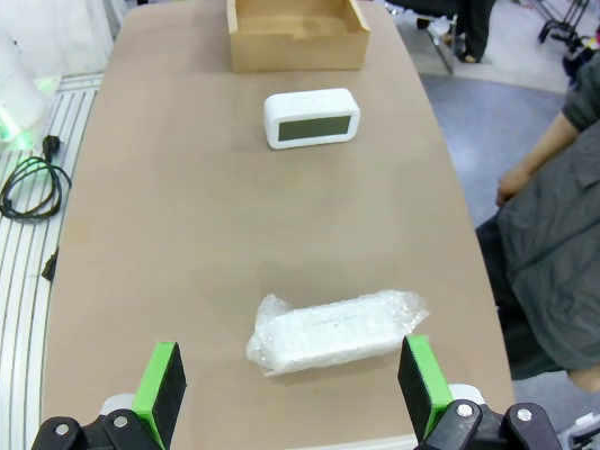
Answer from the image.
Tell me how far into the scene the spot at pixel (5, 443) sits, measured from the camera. Somewhere near 46.3 cm.
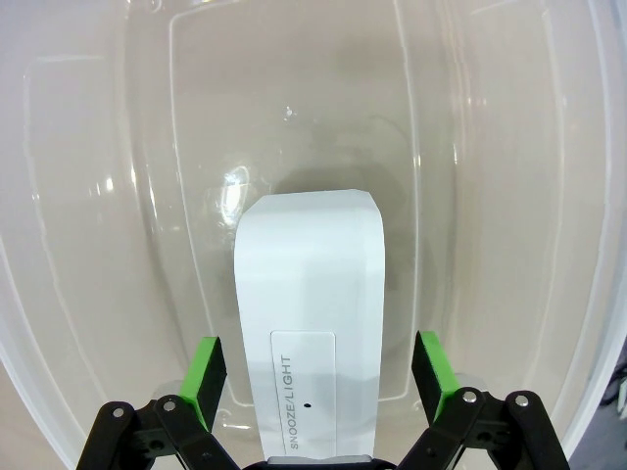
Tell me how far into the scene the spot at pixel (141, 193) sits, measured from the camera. Somewhere near 17.2 cm.
